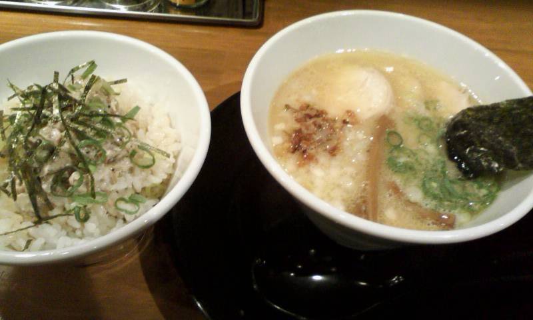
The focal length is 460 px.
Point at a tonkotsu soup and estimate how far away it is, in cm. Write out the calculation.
Position in the image: (376, 140)
Edge pixels: (282, 84), (486, 206)
Apparent size = sqrt((486 - 282)^2 + (206 - 84)^2) = 238 px
Physical size ≈ 16.4 cm
Depth = focal length * physical size / apparent size = 460 * 16.4 / 238 = 31.7 cm
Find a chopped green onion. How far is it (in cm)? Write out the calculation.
Position in the image: (89, 199)
Edge pixels: (72, 199), (107, 197)
Apparent size = sqrt((107 - 72)^2 + (199 - 197)^2) = 35 px
Physical size ≈ 2.0 cm
Depth = focal length * physical size / apparent size = 460 * 2.0 / 35 = 26.3 cm
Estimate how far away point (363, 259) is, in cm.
31.1
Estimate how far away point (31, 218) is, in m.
0.271
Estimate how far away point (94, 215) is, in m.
0.267
